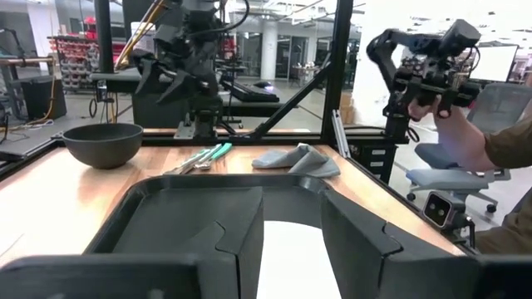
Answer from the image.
1. Seen from my wrist camera, is the plate at (290, 257) above or below my line, and how far?
a. 18.0 centimetres up
b. 18.0 centimetres down
b
2. Question for the scene: gripper goes 39 centimetres ahead in its facing direction — is the plate at (290, 257) still beyond it?
a. Yes
b. No
b
